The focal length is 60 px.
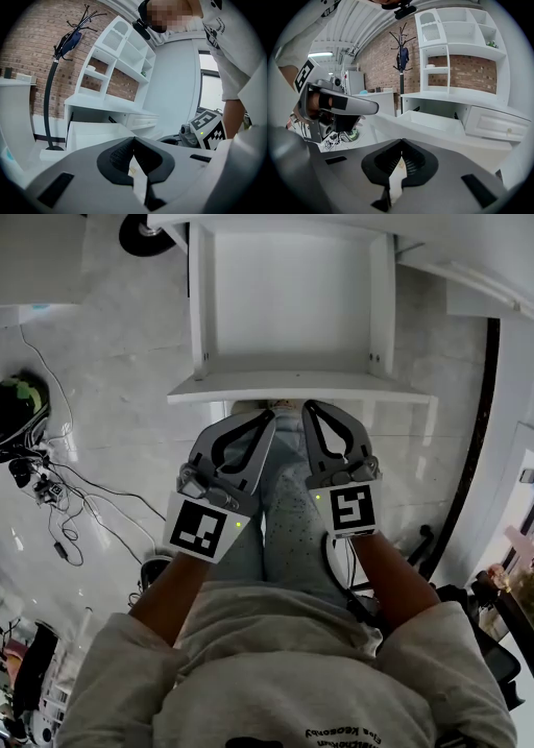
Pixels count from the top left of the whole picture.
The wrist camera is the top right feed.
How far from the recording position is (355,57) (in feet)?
7.08

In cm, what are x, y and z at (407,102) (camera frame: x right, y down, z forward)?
(3.7, -3.5, 47.0)

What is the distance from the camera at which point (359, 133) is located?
109.1cm

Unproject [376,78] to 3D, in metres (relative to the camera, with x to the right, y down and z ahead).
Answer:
(-0.698, -0.791, 1.607)

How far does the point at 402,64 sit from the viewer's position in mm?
711

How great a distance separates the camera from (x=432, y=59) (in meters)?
0.75

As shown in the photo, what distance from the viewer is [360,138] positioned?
98.4 cm

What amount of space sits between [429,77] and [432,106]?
442 mm

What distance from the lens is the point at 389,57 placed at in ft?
3.89

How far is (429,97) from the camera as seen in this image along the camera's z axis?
333mm

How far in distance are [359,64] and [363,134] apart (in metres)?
2.79

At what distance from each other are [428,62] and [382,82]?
1.13 m

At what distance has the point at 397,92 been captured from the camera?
1298 mm

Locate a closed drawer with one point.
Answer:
[496,123]

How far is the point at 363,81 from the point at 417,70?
1931 millimetres

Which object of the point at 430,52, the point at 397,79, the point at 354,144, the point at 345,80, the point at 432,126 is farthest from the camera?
the point at 345,80

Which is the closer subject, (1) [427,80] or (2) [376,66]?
(1) [427,80]

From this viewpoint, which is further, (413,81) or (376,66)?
(376,66)
